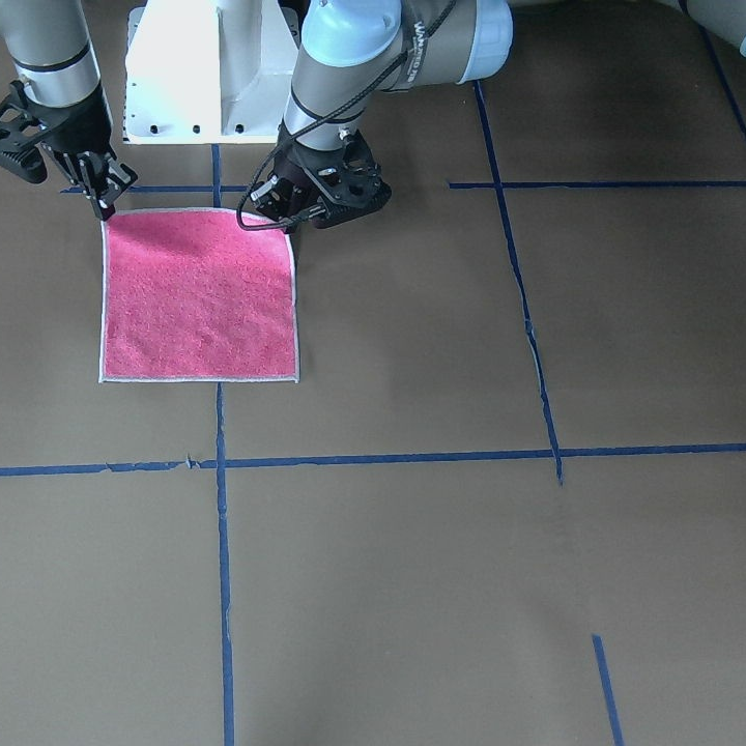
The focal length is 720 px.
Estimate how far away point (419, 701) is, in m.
0.742
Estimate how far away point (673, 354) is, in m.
0.919
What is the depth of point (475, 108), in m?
1.075
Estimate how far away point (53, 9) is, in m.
0.613
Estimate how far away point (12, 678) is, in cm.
73.2
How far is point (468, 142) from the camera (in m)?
1.057
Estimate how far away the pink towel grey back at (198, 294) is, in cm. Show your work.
Endpoints: (102, 294), (295, 294)
Physical span: about 24.9 cm
Apparent span = 295 - 102 = 193 px
Depth = focal length * physical span / apparent span = 720 * 24.9 / 193 = 92.9 cm
